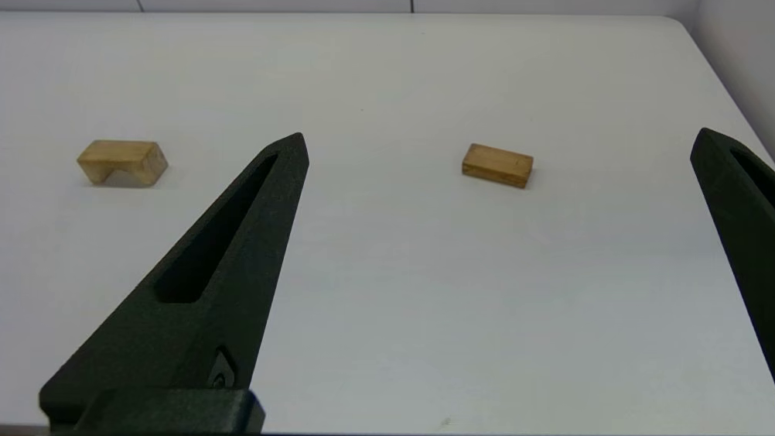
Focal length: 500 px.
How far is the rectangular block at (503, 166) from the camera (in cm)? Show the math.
Real span ≈ 6.0 cm
Edges: (464, 157), (530, 173)
Apparent span = √((530 - 464)² + (173 - 157)²) = 68 px
Distance = focal length · real span / apparent span = 500 · 6.0 / 68 = 44.1 cm
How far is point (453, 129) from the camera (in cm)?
49.1
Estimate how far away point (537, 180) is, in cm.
43.4
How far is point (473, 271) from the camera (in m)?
0.362
